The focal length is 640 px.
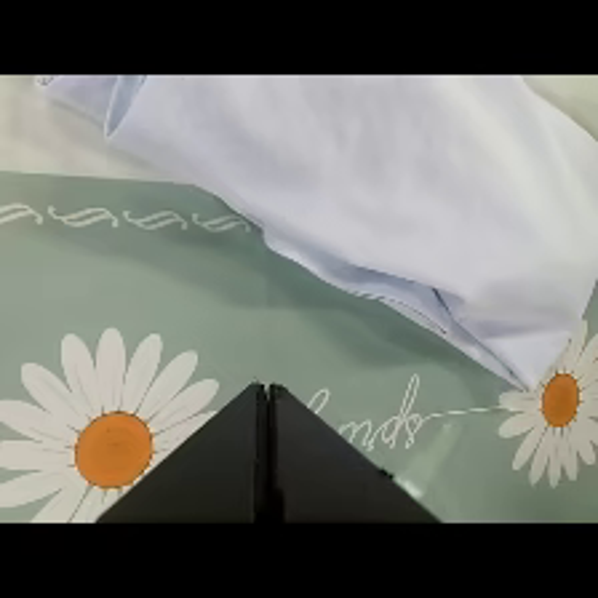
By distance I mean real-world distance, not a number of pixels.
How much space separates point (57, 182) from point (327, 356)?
170 millimetres

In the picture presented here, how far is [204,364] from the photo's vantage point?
0.332 metres

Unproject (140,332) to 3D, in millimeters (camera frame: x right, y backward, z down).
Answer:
(-68, -317, 11)

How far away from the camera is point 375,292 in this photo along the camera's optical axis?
1.223 feet

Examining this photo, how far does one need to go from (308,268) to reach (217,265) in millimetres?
53

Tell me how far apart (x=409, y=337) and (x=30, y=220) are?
0.733 feet

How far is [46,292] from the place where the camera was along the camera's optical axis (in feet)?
0.971

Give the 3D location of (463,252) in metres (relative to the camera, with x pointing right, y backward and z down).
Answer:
(0.113, -0.392, -0.035)

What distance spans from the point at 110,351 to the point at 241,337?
6.9cm

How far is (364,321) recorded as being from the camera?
374 millimetres

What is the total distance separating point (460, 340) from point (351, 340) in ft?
0.265

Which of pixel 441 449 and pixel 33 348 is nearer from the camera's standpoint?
pixel 33 348

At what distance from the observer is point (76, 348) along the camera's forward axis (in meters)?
0.303

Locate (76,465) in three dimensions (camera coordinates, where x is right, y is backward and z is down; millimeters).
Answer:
(-97, -306, 75)

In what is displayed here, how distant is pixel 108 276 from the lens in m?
0.308

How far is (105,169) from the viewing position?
30.4 centimetres

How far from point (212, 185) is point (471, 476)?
0.251 m

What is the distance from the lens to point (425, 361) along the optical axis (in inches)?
15.59

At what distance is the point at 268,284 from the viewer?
346 millimetres
